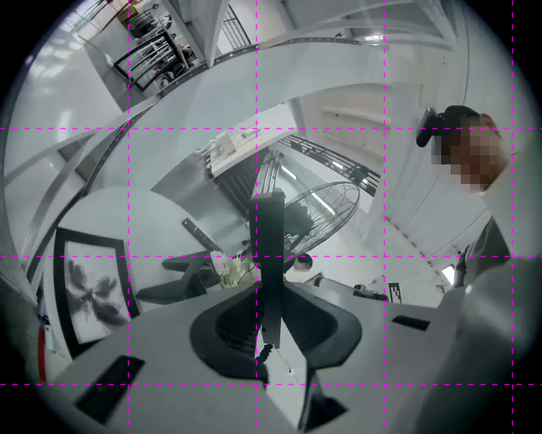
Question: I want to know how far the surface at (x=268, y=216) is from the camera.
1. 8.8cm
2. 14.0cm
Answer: 1.

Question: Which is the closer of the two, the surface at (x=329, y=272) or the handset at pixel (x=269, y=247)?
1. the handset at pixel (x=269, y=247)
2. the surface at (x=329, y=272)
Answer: 1.

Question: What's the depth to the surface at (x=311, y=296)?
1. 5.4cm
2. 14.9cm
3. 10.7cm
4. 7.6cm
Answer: 4.

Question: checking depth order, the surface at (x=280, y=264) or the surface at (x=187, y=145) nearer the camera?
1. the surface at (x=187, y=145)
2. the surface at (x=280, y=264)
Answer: 2.

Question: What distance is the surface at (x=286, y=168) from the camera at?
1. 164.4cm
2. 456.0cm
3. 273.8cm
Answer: 2.

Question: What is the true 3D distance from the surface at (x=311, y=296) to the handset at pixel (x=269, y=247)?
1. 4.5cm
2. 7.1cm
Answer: 1.

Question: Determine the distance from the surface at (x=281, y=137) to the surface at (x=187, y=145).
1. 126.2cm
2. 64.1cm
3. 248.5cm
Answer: 3.

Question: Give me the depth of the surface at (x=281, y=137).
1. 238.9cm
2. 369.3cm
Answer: 1.

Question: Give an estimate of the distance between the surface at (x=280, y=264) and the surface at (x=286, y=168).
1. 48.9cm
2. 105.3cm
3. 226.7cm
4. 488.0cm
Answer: 4.

